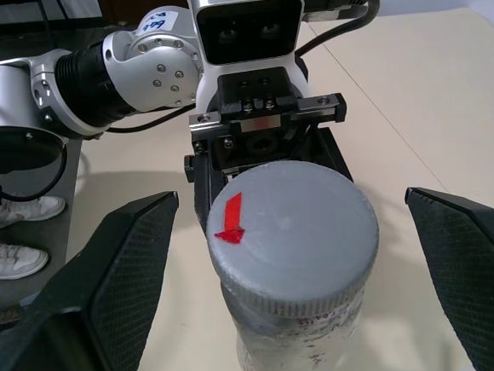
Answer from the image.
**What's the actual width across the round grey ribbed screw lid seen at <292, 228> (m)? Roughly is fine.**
0.04

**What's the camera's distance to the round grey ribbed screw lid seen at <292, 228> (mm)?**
78

